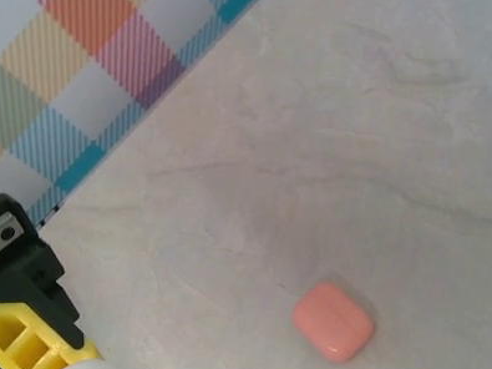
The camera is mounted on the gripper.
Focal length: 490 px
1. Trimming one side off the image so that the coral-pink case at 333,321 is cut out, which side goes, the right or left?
right
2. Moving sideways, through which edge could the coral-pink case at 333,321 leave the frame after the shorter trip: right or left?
right
